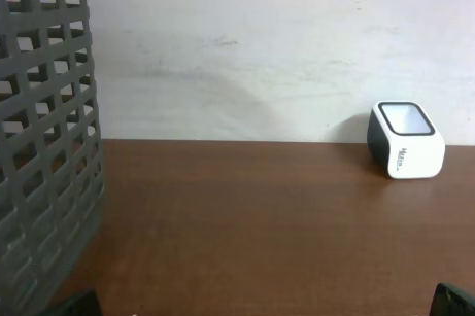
Would you mind estimating how wide the white barcode scanner near (x=407, y=139) is (centimeters)?
=> 12.2
Find the distance between the white barcode scanner near (x=407, y=139) and the camera. Answer in centimeters.
=> 50.1
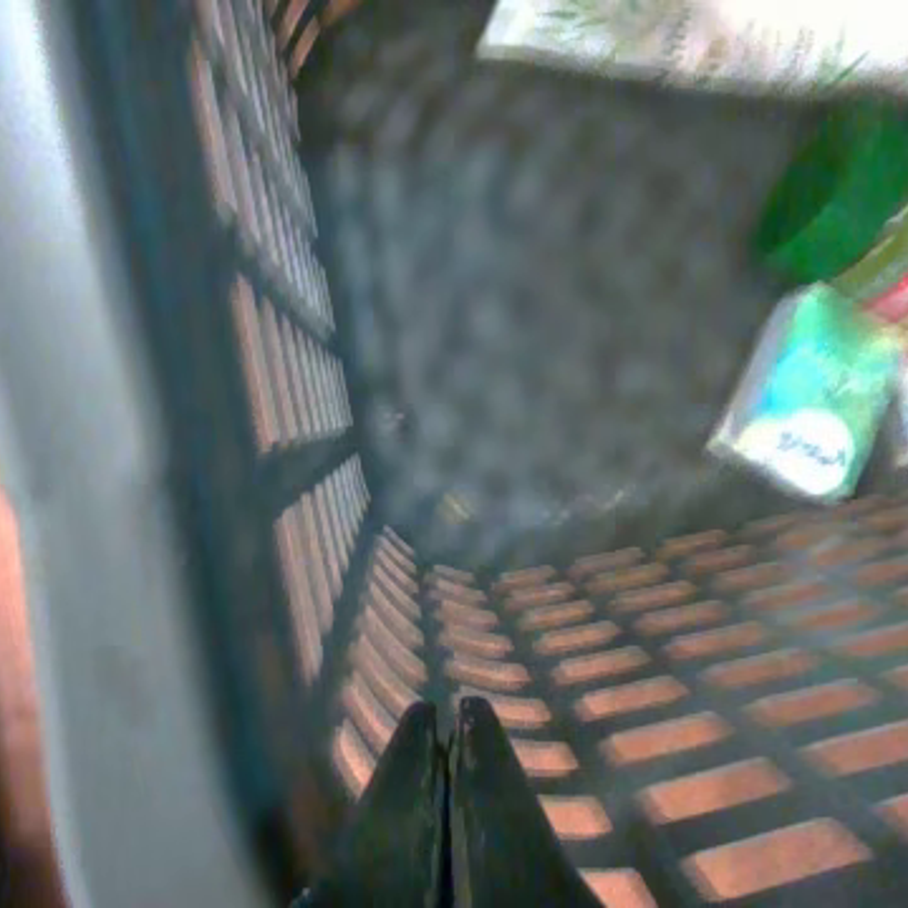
Would you mind estimating how wide the green sachet near (x=808, y=392) is (centimeters)?
=> 5.8
Find the distance between the green sachet near (x=808, y=392) and the camera. Answer in centimeters.
=> 32.9
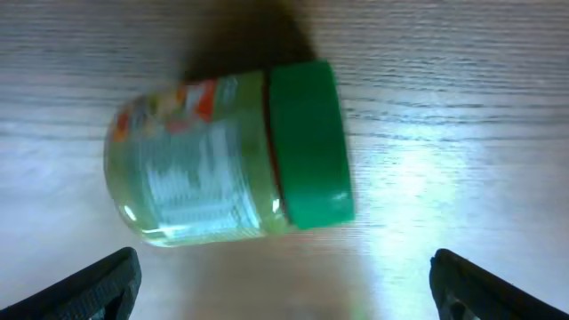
Would you mind estimating how wide the green lid near (x=306, y=146) is (centimeters)?
=> 2.3
Find the distance between the green lid near (x=306, y=146) and the camera. Answer in centimeters.
=> 9.2
